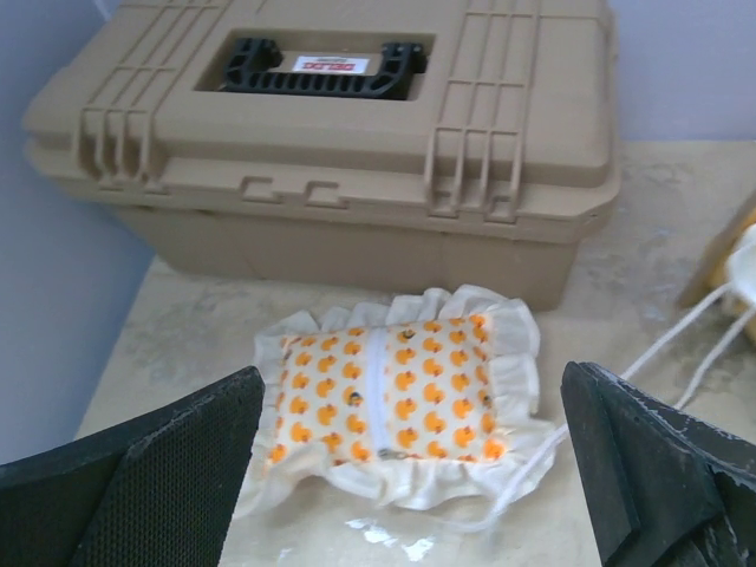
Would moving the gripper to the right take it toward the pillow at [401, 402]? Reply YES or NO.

NO

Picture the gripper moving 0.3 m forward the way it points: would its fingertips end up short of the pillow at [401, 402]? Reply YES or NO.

NO

